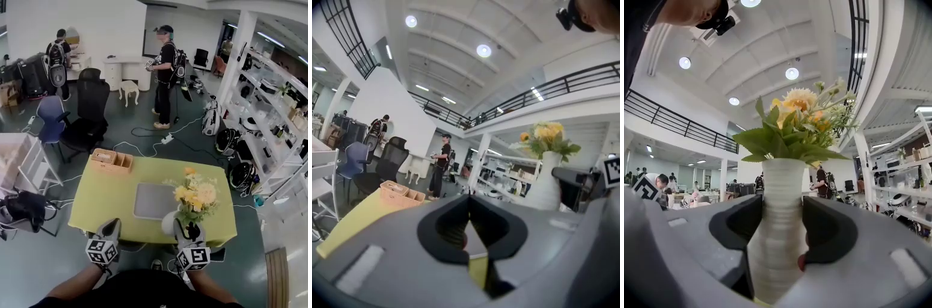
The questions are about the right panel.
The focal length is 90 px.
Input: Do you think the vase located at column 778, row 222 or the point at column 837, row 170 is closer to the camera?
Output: vase located at column 778, row 222
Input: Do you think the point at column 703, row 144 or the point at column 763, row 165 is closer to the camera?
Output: point at column 763, row 165
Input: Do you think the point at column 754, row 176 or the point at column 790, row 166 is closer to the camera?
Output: point at column 790, row 166
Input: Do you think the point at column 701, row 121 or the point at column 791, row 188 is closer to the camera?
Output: point at column 791, row 188
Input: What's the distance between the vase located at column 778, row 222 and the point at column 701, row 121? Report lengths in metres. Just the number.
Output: 5.32
